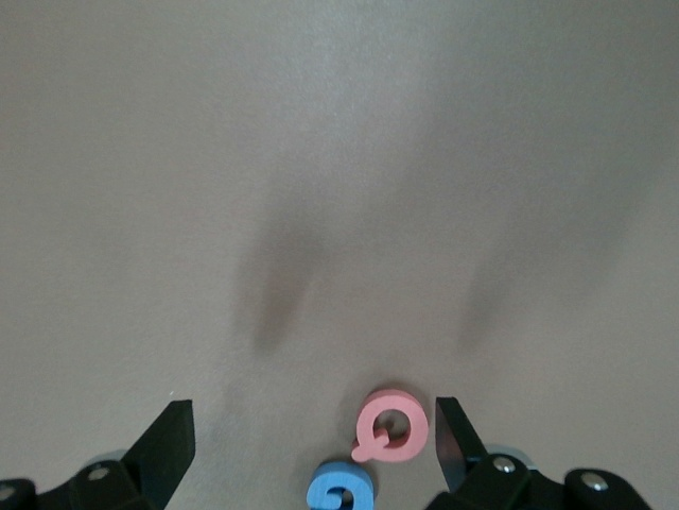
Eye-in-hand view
**the camera and the point at (83, 417) less than 300 millimetres apart?**
yep

**What distance is the point at (373, 402) from the camera at? I need it in millimeters.**
185

**Can you tell how far the point at (601, 334) is from the camera? I need it in millimeters.**
189

**Taking 300 millimetres as the threshold, is the point at (210, 85) beyond it from the camera?**
nope

**How far does the camera sit from the point at (242, 418)? I need it in millimeters.**
197

